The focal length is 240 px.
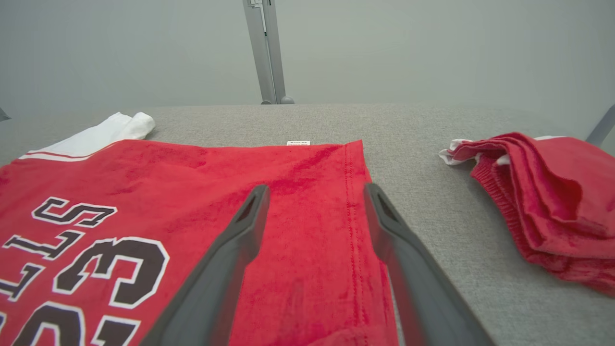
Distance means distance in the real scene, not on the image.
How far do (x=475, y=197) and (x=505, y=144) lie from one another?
0.189 ft

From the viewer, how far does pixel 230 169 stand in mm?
224

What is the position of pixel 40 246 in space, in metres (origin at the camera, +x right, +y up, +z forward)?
(-0.213, -0.061, 0.180)

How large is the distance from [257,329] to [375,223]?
0.323 feet

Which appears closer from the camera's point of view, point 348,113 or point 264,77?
point 348,113

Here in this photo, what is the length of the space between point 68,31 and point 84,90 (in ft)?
0.593

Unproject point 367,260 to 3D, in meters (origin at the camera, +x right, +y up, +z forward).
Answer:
(0.041, -0.060, 0.158)

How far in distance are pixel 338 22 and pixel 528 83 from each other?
1.747ft

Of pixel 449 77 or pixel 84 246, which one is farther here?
pixel 449 77

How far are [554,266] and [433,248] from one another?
2.66 inches

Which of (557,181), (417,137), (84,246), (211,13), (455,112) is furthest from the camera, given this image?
(211,13)

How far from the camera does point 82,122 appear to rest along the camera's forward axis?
0.372 metres

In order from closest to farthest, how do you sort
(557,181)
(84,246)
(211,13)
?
(557,181) → (84,246) → (211,13)

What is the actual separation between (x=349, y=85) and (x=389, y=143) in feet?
1.493

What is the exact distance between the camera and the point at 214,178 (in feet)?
0.714

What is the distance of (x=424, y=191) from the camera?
20.8 cm

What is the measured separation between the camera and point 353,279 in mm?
150

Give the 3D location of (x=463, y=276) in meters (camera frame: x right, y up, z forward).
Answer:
(0.103, -0.069, 0.151)

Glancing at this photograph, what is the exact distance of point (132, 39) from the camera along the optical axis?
0.642 metres

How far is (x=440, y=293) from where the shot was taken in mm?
60

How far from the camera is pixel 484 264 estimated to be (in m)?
0.157

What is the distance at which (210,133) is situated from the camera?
0.306m
